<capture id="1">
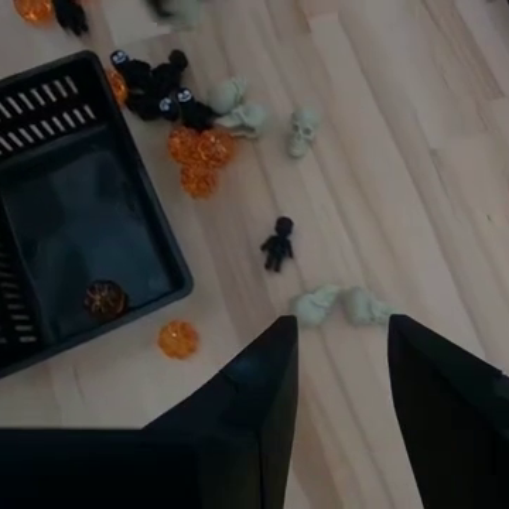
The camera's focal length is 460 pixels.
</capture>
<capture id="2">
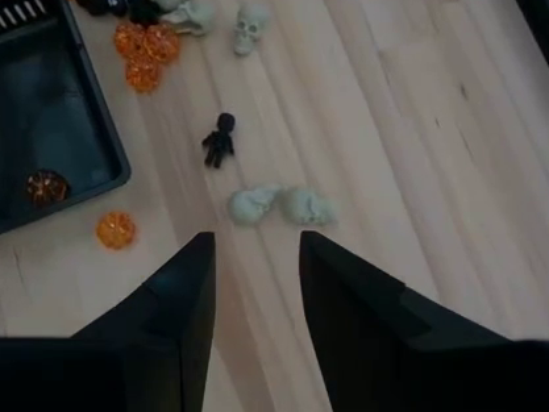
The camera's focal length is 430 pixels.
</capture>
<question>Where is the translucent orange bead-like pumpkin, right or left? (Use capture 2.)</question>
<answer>left</answer>
